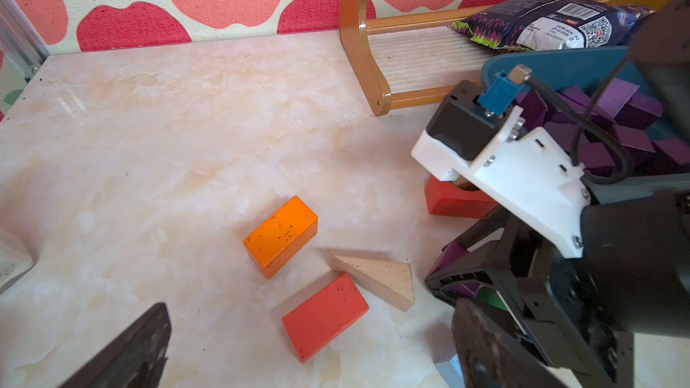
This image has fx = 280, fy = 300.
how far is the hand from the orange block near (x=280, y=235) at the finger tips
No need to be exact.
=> I estimate 13 cm.
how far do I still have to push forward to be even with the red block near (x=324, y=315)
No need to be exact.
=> Estimated 7 cm.
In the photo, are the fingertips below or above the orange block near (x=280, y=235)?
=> The fingertips appear below the orange block near (x=280, y=235) in the photo.
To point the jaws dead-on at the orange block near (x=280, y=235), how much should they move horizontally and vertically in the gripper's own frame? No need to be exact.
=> The gripper should go 2 cm left and 7 cm down.
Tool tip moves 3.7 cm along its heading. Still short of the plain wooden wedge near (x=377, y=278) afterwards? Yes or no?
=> yes
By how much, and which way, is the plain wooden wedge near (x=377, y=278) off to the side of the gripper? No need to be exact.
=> 5 cm right.
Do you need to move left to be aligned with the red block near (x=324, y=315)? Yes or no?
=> no
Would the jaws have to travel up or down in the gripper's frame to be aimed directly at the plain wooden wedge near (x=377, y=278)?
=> Move down.
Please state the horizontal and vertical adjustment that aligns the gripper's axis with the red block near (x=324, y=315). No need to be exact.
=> The in-plane displacement from the gripper axis to the red block near (x=324, y=315) amounts to 1 cm right and 10 cm down.
